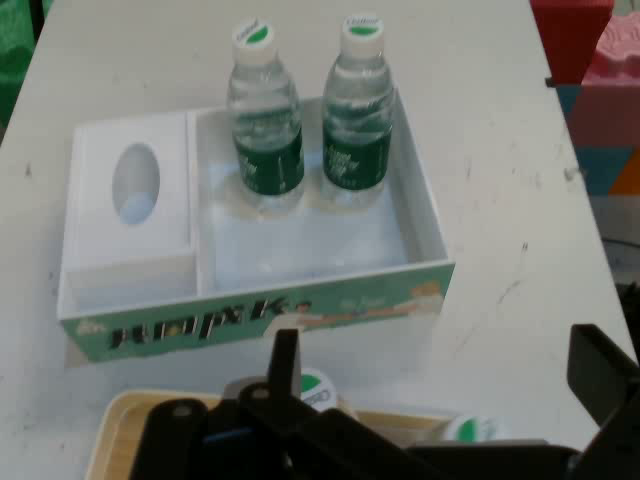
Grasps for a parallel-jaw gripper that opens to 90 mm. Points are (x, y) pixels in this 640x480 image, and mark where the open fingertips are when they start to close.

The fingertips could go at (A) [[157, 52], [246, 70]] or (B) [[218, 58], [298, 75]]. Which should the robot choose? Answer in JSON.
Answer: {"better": "B", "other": "finger_hits_object"}

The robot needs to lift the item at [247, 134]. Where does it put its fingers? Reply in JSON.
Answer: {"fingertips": [[211, 65], [301, 74]]}

